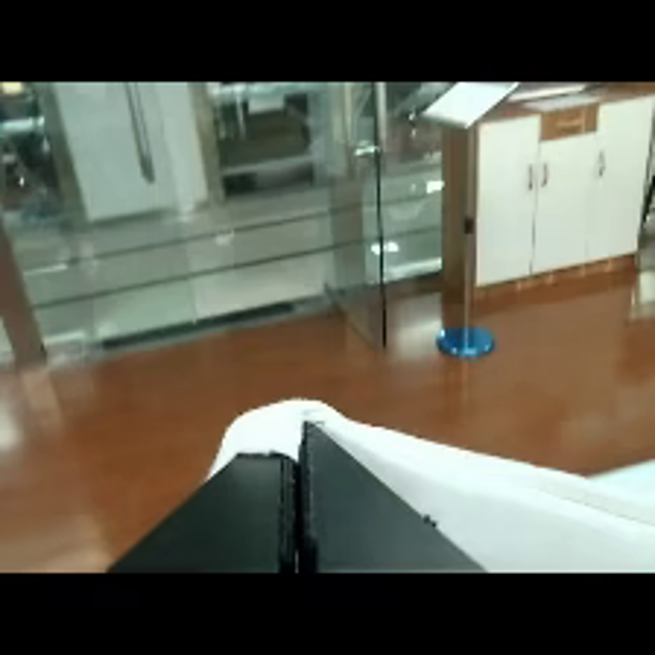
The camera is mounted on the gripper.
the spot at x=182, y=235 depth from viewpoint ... 2.76 m
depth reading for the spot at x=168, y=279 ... 2.81 m
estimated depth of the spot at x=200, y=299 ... 2.91 m
